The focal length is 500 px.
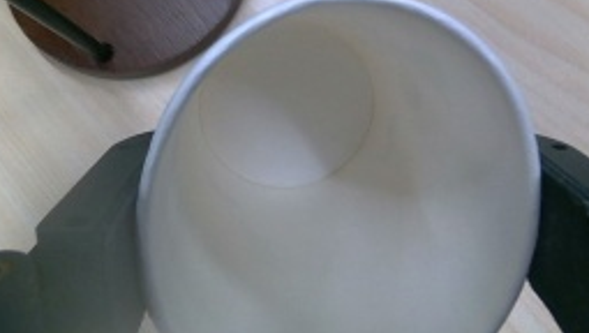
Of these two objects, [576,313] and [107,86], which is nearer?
[576,313]

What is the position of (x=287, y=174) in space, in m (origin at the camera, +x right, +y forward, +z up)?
(-0.002, 0.157, -0.002)

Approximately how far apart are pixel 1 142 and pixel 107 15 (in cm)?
7.1

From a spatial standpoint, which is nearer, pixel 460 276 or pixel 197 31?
pixel 460 276

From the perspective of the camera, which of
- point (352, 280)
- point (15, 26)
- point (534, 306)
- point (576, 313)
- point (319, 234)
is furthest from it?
point (15, 26)

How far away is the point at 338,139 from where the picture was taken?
15.3cm

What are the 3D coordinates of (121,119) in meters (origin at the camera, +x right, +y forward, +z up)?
(-0.073, 0.211, 0.020)

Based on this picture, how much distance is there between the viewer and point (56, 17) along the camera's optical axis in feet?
0.524

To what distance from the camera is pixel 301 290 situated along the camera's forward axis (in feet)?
0.350

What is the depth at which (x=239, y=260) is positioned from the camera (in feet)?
0.358

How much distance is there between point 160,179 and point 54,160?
15.5 cm

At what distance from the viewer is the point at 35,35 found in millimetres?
206

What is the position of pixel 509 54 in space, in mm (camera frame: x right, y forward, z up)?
(90, 207, 47)

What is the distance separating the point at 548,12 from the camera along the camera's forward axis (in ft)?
0.685

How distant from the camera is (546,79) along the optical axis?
206mm

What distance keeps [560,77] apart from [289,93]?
13.0 centimetres

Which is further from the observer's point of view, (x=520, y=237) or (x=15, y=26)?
(x=15, y=26)

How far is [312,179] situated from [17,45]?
152 mm

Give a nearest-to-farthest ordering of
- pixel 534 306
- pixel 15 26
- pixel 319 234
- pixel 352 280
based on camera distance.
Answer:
pixel 352 280 → pixel 319 234 → pixel 534 306 → pixel 15 26

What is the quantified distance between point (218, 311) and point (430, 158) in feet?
0.183

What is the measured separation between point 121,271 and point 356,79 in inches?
3.49

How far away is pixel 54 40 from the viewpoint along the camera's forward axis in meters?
0.205

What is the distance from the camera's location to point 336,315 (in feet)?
0.325
